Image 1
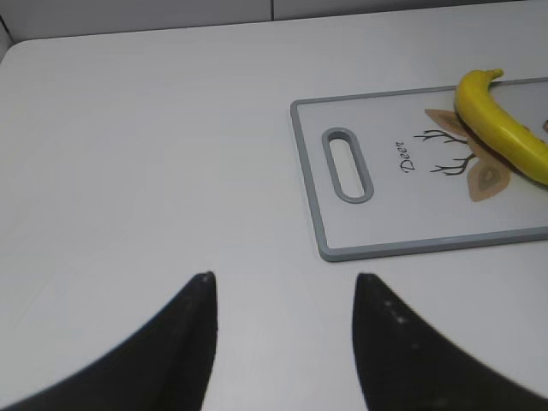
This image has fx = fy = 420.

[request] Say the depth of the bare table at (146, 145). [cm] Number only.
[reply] 48.4
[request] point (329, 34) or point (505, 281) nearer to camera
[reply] point (505, 281)
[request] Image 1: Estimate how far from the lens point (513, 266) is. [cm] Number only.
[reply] 37.9
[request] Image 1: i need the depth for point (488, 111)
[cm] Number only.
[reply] 45.5
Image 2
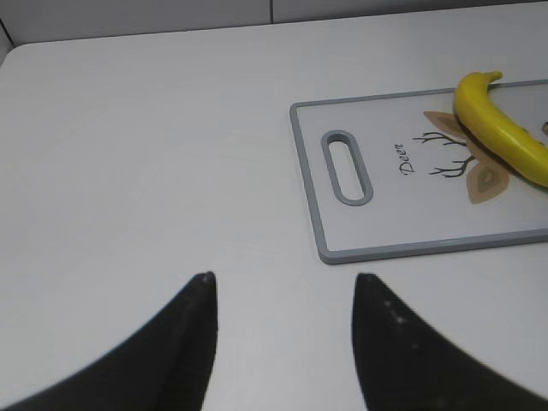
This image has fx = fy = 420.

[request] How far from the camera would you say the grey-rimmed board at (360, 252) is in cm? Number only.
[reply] 38.1
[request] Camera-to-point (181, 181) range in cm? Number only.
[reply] 45.1
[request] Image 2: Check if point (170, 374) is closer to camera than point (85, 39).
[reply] yes
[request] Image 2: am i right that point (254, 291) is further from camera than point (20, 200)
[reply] no
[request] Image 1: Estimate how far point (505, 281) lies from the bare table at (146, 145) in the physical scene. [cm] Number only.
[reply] 39.0
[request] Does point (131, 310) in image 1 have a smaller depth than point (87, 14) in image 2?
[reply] yes
